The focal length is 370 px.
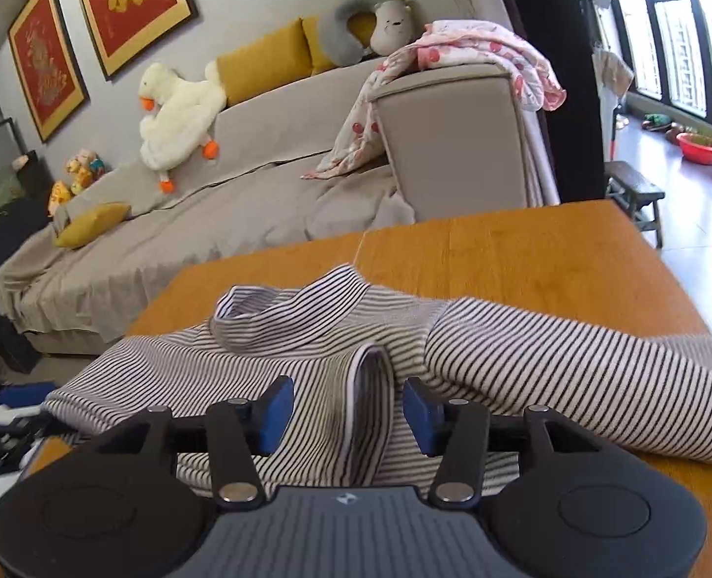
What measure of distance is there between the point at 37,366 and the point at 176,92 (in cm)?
178.6

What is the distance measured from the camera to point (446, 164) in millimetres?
584

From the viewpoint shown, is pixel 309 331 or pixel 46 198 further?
pixel 46 198

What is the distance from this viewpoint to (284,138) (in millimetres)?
1225

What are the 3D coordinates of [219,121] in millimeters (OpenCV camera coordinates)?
(-532, -664, 1266)

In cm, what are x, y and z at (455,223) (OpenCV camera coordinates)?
(9.7, -6.4, 34.8)

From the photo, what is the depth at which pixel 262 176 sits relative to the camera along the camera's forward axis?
3.669ft

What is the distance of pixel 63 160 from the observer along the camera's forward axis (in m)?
1.794

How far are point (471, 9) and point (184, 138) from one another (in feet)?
3.768

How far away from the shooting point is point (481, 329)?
0.155 meters

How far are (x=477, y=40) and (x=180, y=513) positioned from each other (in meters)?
0.780

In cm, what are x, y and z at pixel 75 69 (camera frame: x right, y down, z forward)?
(-164.6, -132.7, 138.6)

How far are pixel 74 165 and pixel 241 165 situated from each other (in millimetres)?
1400

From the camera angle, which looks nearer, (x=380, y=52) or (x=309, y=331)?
(x=309, y=331)

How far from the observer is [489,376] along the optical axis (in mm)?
137

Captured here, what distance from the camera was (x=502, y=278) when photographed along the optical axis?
0.259 meters

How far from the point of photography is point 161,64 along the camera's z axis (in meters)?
1.326

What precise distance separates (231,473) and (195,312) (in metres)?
0.332

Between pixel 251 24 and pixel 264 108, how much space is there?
18.10 inches

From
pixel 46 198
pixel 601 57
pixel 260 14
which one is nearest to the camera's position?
pixel 601 57

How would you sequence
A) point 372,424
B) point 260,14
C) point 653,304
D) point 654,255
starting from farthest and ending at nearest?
point 260,14
point 654,255
point 653,304
point 372,424

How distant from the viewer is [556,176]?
101.1 centimetres

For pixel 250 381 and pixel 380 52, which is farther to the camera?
pixel 380 52
